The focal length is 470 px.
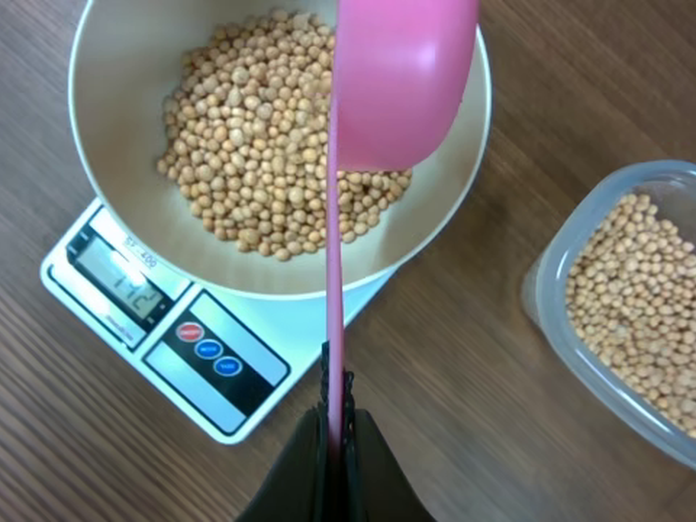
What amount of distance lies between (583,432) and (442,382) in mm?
95

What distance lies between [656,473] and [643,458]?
1.2cm

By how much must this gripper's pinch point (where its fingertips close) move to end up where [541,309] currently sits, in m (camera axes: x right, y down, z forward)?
(0.096, -0.011, 0.133)

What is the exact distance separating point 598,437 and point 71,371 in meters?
0.323

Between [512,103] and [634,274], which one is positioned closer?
[634,274]

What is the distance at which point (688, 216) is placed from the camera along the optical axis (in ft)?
0.825

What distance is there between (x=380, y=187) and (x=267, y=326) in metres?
0.098

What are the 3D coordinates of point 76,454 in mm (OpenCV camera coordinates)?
(-160, 114, 270)

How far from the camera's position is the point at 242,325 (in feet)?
0.853

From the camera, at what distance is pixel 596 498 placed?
29.3 centimetres

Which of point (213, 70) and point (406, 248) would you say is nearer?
point (406, 248)

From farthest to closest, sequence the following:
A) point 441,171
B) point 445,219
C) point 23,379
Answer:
1. point 23,379
2. point 441,171
3. point 445,219

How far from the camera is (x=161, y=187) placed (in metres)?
0.226

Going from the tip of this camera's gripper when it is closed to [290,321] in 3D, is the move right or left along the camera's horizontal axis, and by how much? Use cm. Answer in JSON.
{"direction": "left", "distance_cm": 2.9}

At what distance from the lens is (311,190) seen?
0.233 m

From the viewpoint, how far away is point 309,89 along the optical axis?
9.02 inches

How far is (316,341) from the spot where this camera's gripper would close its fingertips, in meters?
0.168

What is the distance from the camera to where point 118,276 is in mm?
259

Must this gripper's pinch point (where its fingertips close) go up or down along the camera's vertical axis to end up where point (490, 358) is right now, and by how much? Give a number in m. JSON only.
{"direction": "down", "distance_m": 0.026}

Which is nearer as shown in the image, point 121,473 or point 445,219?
point 445,219

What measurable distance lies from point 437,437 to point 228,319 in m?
0.145

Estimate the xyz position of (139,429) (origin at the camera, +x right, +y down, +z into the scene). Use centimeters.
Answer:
(-12.3, 10.0, 27.3)

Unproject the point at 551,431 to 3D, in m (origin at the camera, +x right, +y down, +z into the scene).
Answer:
(0.126, 0.106, 0.293)

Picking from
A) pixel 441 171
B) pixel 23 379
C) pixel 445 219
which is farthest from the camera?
pixel 23 379

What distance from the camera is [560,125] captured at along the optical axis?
0.302 m

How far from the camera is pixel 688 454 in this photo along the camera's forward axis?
0.742ft
